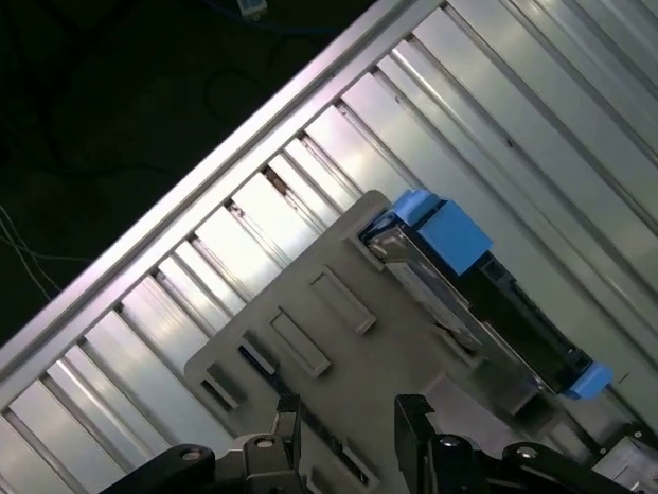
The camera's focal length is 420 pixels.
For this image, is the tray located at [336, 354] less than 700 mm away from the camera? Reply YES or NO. YES
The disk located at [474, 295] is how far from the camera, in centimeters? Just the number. 18.1
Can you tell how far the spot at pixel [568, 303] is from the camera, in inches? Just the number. 13.3
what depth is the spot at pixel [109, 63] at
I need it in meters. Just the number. 1.166
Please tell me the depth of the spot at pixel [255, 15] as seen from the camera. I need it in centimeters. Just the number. 118.3
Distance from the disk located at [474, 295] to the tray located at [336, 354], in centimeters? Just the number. 16.5
